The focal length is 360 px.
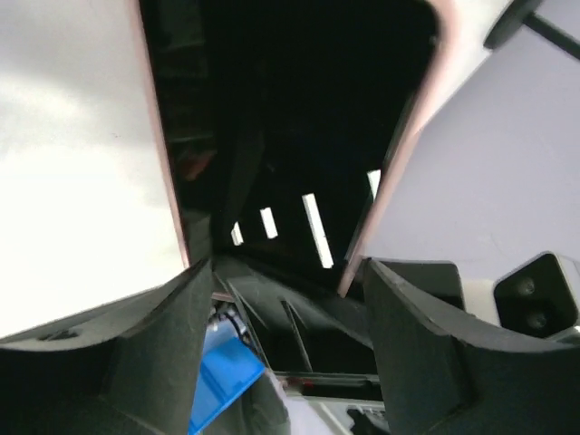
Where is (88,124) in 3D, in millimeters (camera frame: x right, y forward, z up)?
(-85, 147, 41)

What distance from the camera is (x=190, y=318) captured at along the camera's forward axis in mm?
114

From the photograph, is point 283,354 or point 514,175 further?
point 514,175

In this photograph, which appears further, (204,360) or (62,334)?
(204,360)

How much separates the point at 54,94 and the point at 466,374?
15.3 cm

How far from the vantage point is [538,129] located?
2.069 ft

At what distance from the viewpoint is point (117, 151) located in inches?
6.71

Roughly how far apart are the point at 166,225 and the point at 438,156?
0.60 metres

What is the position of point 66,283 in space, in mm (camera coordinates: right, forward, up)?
(-144, 225, -38)

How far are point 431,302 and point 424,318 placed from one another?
0.01 meters

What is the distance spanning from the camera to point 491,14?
16.54 inches

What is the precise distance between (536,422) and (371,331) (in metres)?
0.08

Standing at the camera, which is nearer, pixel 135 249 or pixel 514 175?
pixel 135 249

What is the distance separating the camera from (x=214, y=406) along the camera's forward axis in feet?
2.60

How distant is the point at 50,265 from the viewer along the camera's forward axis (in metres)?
0.20

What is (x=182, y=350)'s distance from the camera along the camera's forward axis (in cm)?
10.6

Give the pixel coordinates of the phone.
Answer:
(290, 136)

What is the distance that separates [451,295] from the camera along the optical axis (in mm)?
176
